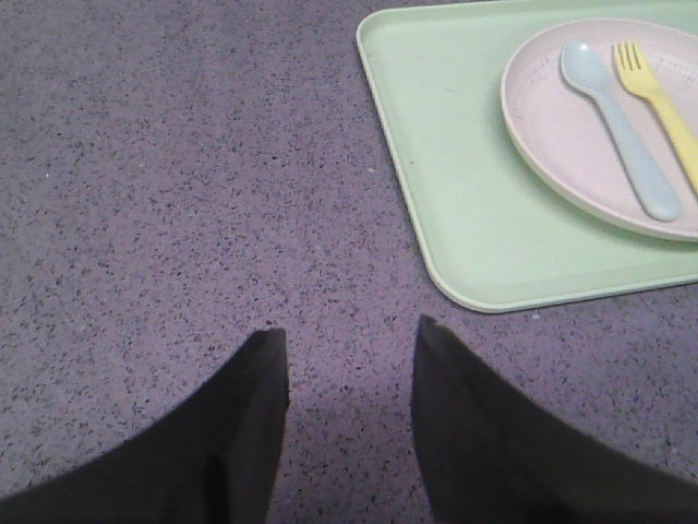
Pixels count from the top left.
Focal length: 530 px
| measured depth of the surface at <413, 157> | 34.9 cm |
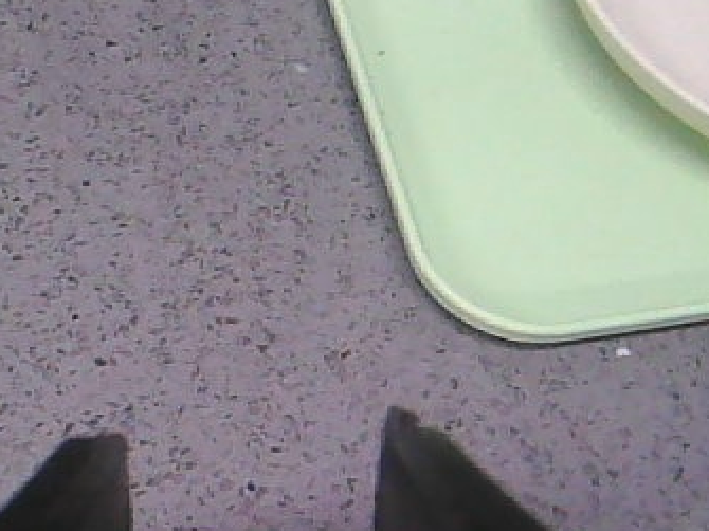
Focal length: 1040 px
| measured depth of the surface at <87, 375> | 27.2 cm |
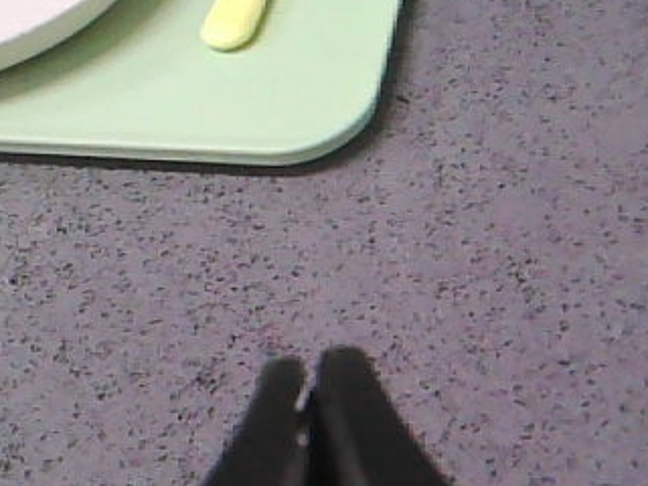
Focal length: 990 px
| measured depth of the surface at <529, 219> | 32.0 cm |
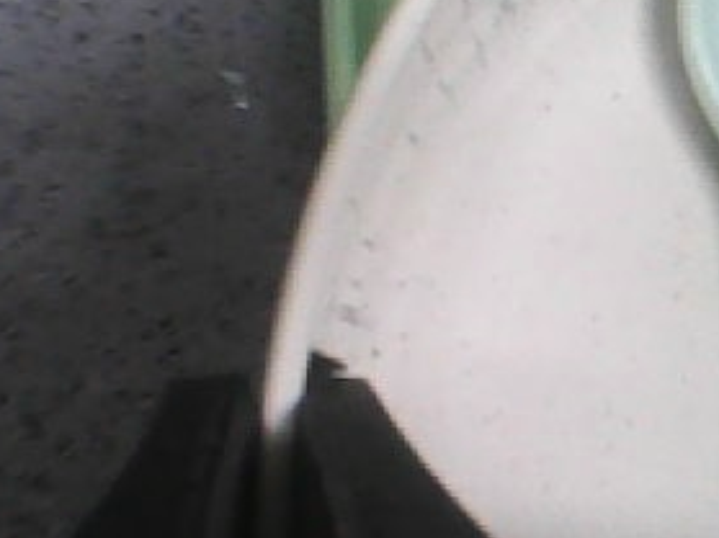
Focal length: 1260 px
| measured depth of the surface at <374, 510> | 9.4 cm |
